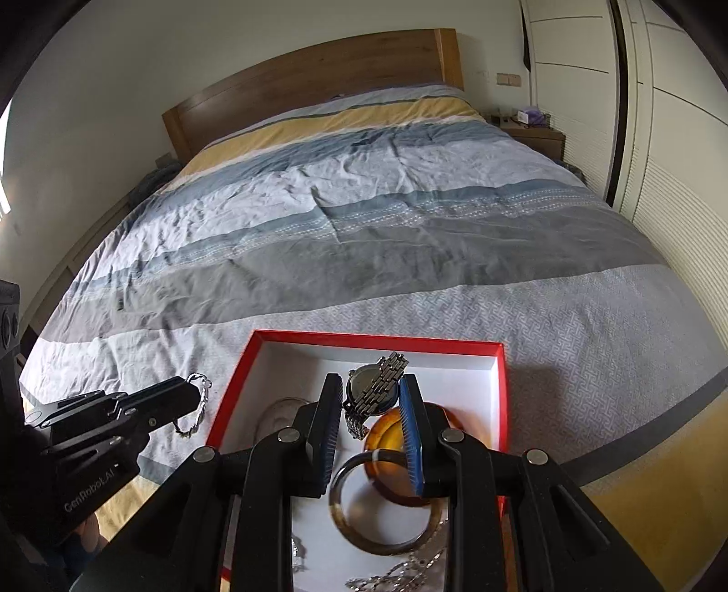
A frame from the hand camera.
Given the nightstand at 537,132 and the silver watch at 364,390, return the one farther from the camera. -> That would be the nightstand.
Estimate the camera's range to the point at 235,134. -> The camera is 43.3 inches from the point at 235,134.
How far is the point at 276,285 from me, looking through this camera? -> Approximately 13.1 inches.
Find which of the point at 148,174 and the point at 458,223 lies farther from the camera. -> I'd go with the point at 148,174.
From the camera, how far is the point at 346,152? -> 27.7 inches.
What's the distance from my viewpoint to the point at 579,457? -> The depth is 5.5 inches.
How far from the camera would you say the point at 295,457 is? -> I'd say 2.8 inches.
